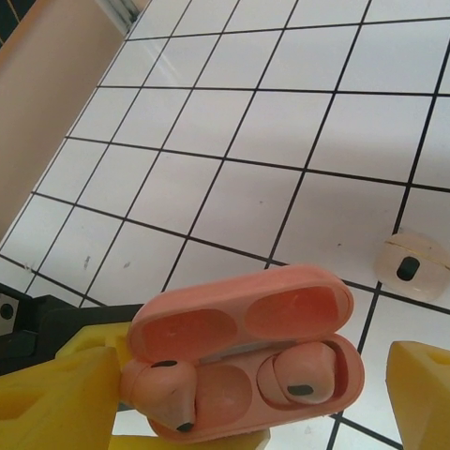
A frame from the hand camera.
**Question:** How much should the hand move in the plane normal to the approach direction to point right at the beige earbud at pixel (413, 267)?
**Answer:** It's 12.2 centimetres to the right and 7.4 centimetres down.

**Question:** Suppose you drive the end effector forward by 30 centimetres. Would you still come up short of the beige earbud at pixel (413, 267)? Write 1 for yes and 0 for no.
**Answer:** 0

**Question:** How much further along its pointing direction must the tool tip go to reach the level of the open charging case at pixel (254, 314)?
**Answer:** About 0.8 centimetres, forward only.

